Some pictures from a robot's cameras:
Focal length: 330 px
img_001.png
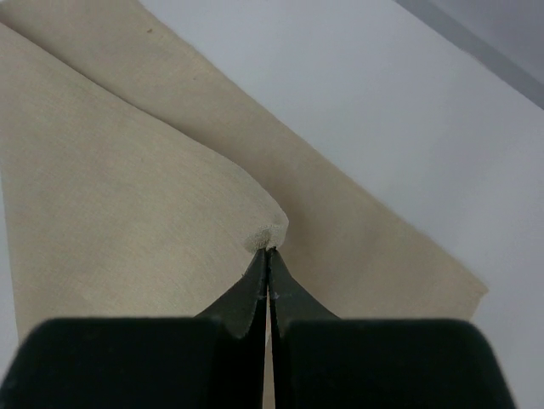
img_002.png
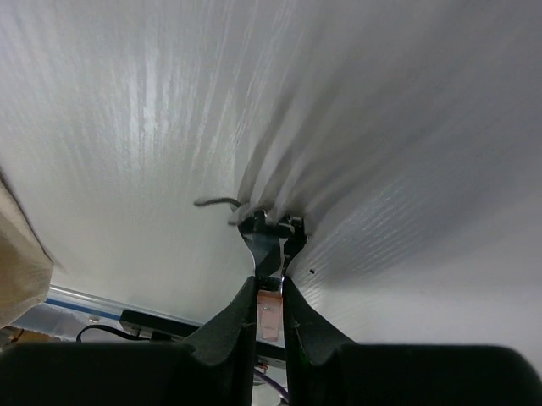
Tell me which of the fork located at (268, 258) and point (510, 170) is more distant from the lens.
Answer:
The fork located at (268, 258).
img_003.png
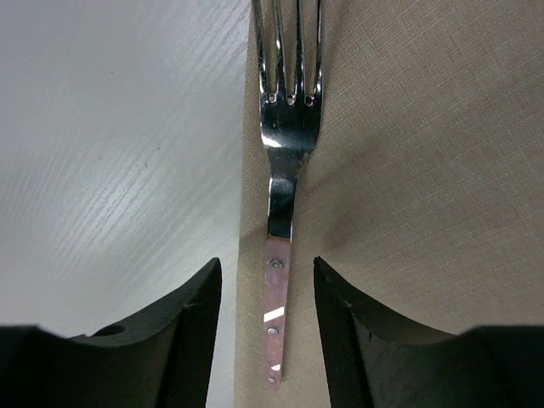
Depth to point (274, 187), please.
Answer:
14.3 cm.
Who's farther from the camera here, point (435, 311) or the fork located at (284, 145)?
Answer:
Point (435, 311).
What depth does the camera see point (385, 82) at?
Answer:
11.4 cm.
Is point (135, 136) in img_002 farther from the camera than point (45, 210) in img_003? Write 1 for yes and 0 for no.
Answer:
0
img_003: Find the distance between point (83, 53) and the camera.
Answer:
14.1 cm.
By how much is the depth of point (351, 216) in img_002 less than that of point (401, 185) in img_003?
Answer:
2.9 cm.
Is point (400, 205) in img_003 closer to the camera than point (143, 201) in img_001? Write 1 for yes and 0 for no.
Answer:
1
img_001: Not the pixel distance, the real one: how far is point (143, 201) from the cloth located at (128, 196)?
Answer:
1.2 cm.
